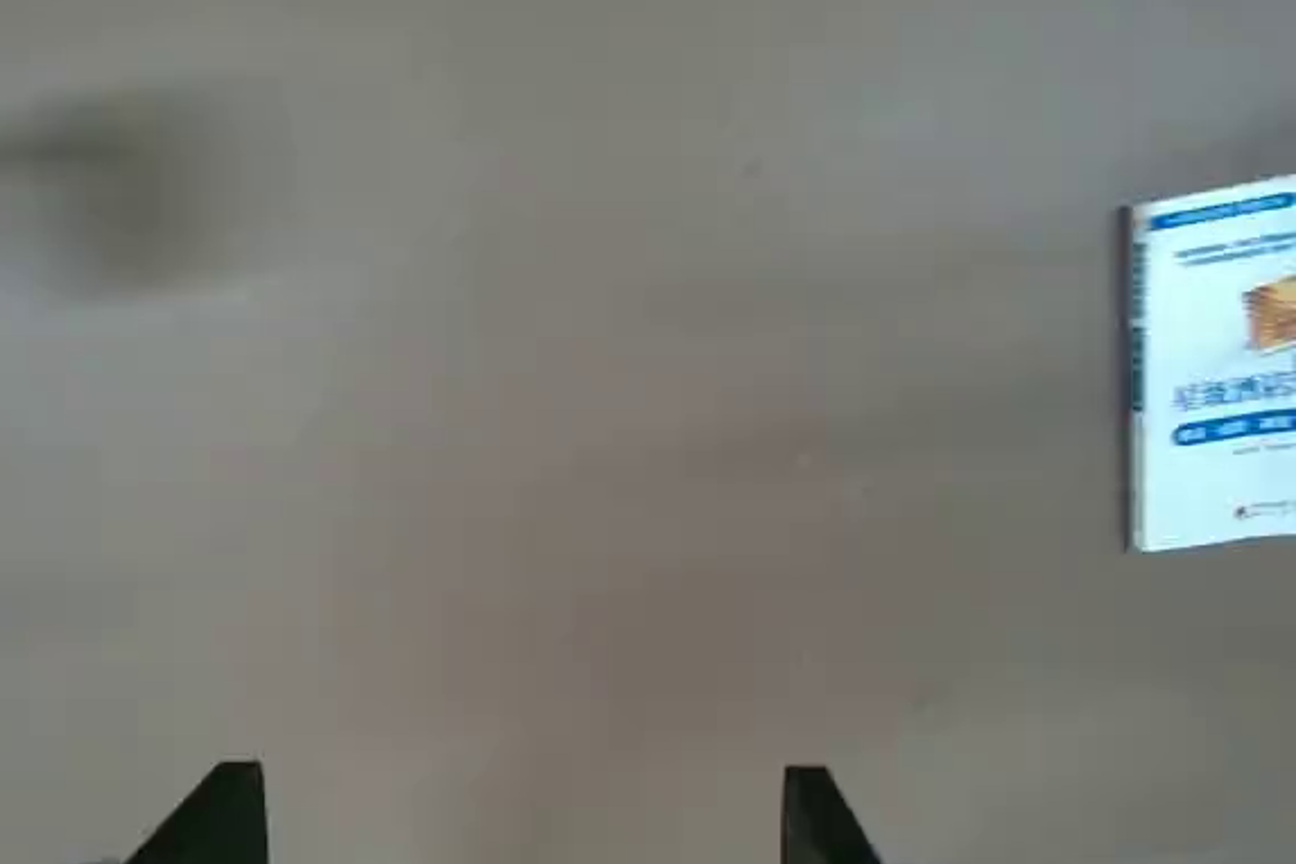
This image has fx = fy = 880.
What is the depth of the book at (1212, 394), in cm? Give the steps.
Actual size ≈ 23.1 cm
Endpoints: (1211, 194), (1214, 542)
Apparent size = √((1214 - 1211)² + (542 - 194)²) = 348 px
Distance from the camera = focal length · actual size / apparent size = 880 · 23.1 / 348 = 58.4 cm
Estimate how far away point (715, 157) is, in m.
0.546
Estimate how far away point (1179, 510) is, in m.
0.594
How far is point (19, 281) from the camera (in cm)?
54.6
